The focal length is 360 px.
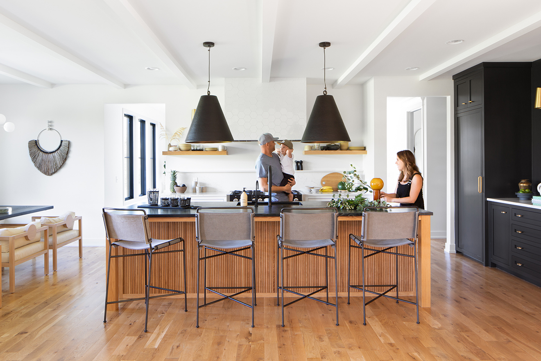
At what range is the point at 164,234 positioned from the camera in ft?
11.7

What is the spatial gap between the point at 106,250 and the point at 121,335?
883 millimetres

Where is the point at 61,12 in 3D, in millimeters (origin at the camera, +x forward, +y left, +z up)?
(3193, 1852, 1489)

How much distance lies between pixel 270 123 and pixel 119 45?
101 inches

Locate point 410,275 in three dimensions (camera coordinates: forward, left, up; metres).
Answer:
(3.62, -1.41, -0.96)

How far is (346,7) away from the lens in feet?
10.3

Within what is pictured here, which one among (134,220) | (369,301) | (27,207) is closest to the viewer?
(134,220)

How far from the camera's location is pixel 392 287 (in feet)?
11.5

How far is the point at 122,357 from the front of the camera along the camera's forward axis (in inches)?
98.0

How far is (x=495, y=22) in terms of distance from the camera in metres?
3.46

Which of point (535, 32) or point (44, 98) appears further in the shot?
point (44, 98)

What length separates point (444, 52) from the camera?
4441 millimetres

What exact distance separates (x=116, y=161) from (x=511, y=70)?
618 cm

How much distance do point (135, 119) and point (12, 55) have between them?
107 inches

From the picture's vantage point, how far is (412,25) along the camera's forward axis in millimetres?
3527

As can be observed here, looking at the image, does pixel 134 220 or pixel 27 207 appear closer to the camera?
pixel 134 220

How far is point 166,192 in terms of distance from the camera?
248 inches

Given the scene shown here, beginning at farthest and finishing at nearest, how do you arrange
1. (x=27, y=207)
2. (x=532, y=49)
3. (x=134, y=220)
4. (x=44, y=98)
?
(x=44, y=98)
(x=27, y=207)
(x=532, y=49)
(x=134, y=220)

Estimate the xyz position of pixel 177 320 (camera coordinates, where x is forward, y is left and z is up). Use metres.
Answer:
(3.11, 0.80, -1.21)

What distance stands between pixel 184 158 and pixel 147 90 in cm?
133

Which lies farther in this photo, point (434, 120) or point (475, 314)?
point (434, 120)

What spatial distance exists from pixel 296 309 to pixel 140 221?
1605 millimetres

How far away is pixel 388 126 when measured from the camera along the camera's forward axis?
7926 millimetres
